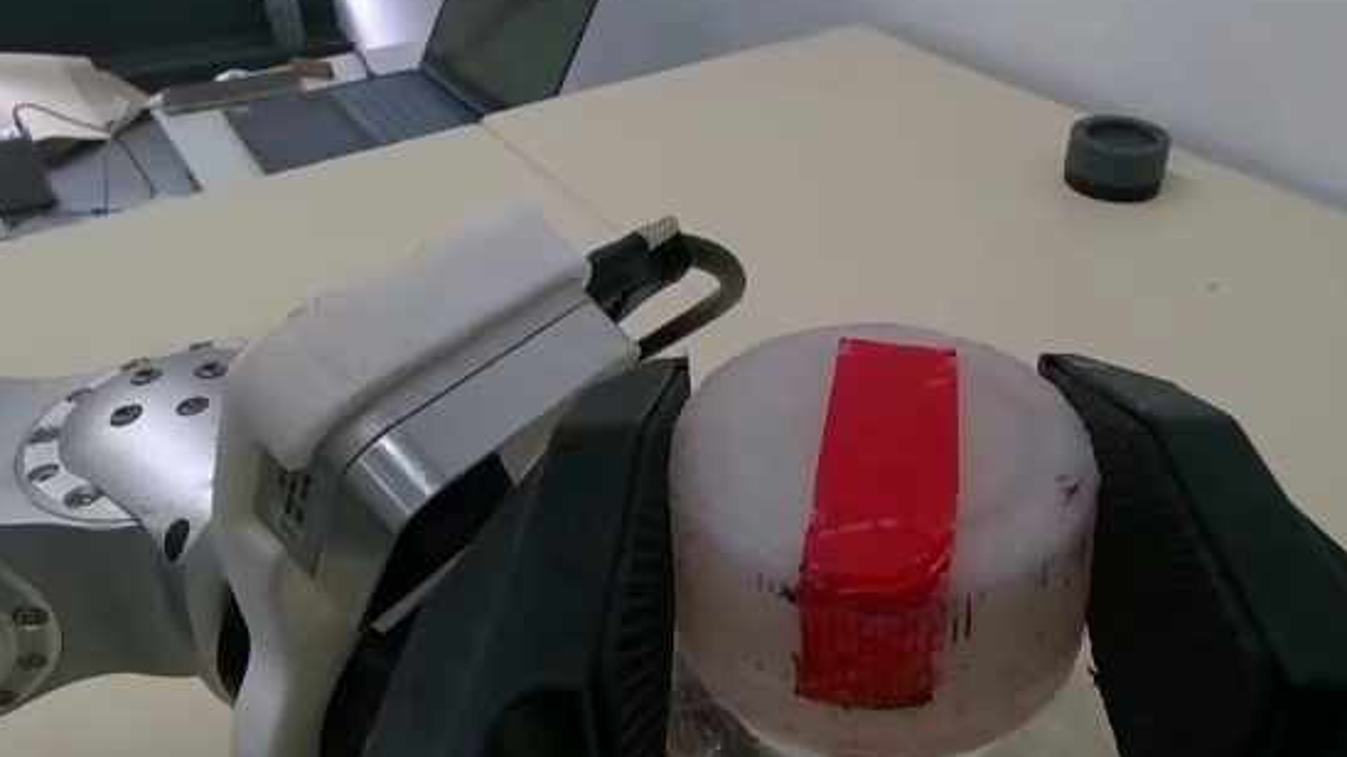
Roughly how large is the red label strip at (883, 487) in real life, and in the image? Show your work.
True size ≈ 3.2 cm
Endpoints: (863, 706), (897, 346)
Size in pixels = √((897 − 863)² + (706 − 346)²) = 362 px
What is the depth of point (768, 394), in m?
0.088
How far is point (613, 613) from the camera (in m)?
0.063
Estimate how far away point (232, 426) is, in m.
0.118
